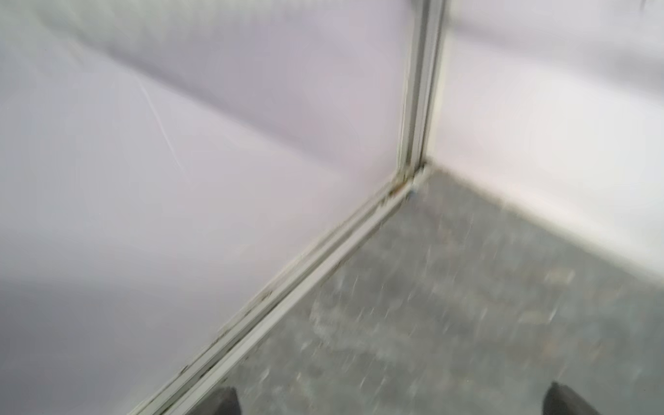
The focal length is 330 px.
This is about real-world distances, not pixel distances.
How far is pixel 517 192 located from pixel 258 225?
35.4 cm

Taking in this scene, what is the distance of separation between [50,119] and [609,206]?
0.525 m

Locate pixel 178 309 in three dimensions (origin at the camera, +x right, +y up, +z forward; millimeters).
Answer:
(-129, -84, 306)

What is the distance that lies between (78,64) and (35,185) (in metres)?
0.068

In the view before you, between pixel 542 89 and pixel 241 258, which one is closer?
pixel 241 258

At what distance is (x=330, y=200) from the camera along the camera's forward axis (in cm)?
40.6

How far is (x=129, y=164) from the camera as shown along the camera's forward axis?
24.6 centimetres

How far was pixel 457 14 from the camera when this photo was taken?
0.407m

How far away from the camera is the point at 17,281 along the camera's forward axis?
8.87 inches

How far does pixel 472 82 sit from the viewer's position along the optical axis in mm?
426

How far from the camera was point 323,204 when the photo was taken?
402 mm

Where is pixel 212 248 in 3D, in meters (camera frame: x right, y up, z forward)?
(-0.103, -0.036, 0.314)

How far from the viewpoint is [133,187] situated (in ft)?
0.827

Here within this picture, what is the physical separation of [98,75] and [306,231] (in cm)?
22.5

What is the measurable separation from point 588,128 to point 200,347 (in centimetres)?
46.9

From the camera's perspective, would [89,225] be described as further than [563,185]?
No

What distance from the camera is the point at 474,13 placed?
39.1 cm

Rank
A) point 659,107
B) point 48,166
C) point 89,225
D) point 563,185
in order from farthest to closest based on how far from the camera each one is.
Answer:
1. point 563,185
2. point 659,107
3. point 89,225
4. point 48,166

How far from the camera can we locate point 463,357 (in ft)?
0.922

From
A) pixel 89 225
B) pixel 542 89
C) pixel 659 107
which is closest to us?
pixel 89 225

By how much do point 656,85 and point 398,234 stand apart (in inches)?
11.80

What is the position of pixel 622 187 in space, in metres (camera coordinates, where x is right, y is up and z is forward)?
(0.349, 0.023, 0.347)
